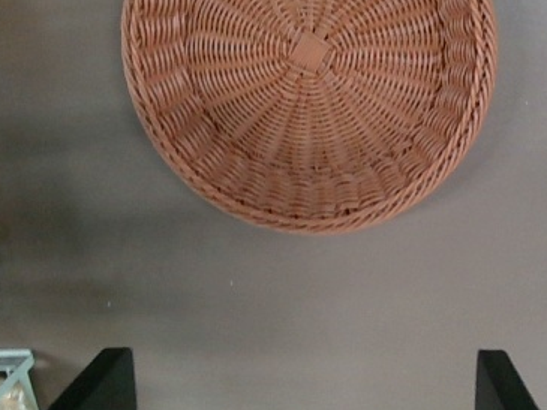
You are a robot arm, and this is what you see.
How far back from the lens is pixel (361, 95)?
48.5 centimeters
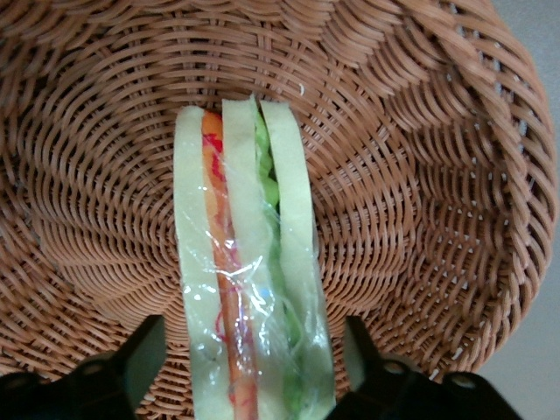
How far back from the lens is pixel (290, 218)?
12.3 centimeters
